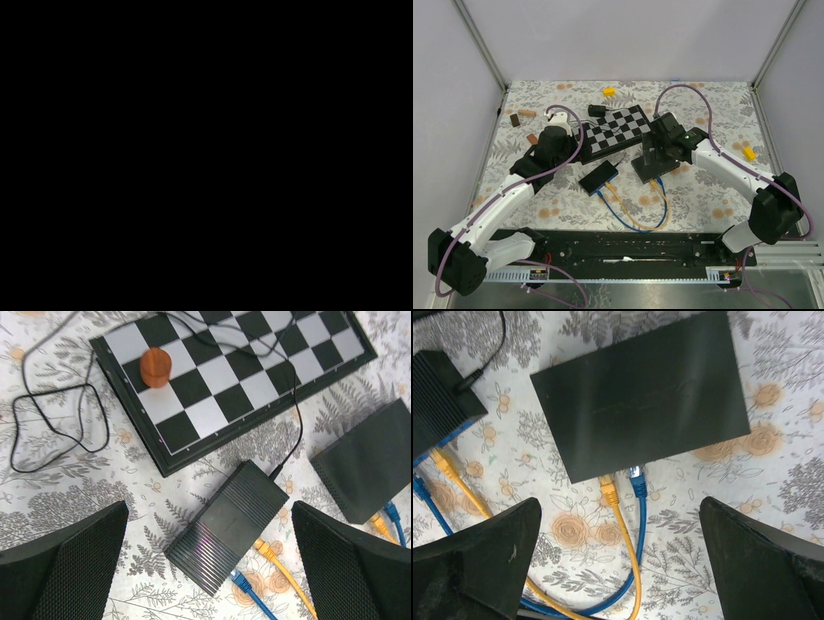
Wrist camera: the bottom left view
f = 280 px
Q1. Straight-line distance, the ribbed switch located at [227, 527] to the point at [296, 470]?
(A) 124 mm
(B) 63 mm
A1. A

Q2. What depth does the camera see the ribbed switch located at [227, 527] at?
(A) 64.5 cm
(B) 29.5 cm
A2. B

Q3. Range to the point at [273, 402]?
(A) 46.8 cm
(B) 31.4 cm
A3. B

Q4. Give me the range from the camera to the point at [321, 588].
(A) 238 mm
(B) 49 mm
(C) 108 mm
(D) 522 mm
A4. C

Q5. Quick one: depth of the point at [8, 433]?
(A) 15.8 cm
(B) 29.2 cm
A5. B

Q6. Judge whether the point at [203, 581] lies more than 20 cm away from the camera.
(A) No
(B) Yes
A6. B

